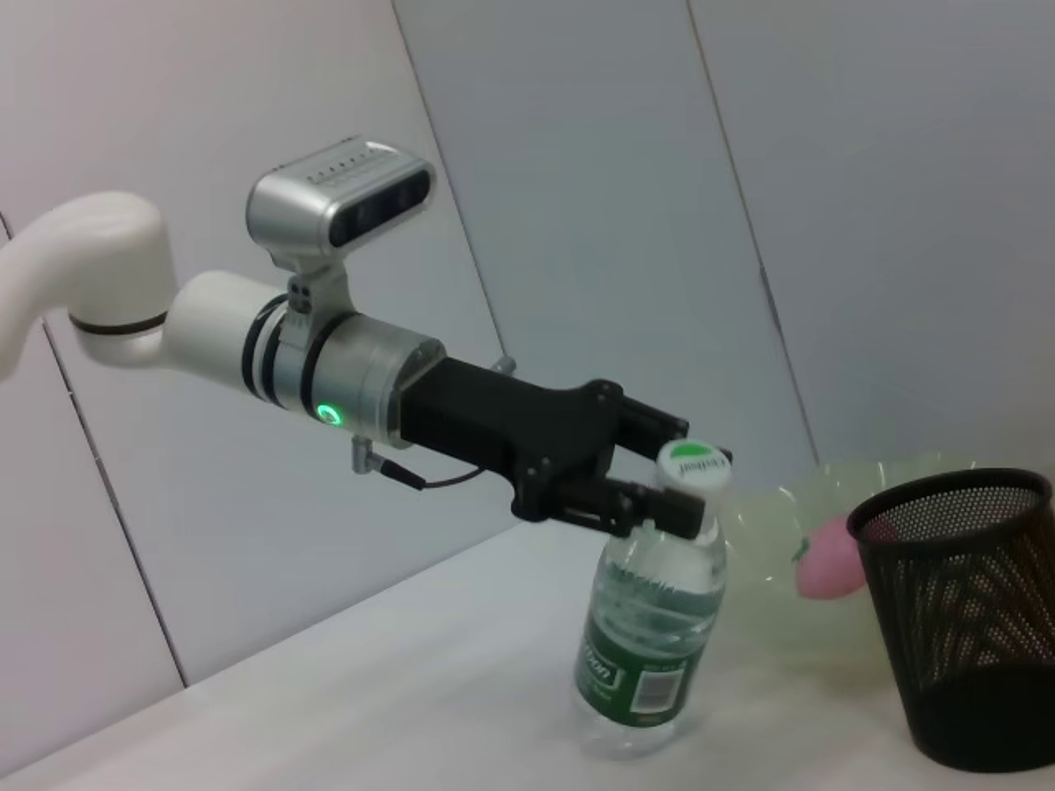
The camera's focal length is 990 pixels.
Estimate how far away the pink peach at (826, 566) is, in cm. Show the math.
Actual size ≈ 4.3 cm
Endpoints: (817, 529), (835, 598)
Size in pixels = √((835 − 817)² + (598 − 529)²) = 71 px
Depth = focal length × actual size ÷ size in pixels = 990 × 4.3 ÷ 71 = 60.0 cm
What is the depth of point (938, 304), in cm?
61.5
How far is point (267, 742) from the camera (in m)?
0.694
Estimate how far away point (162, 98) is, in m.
0.901
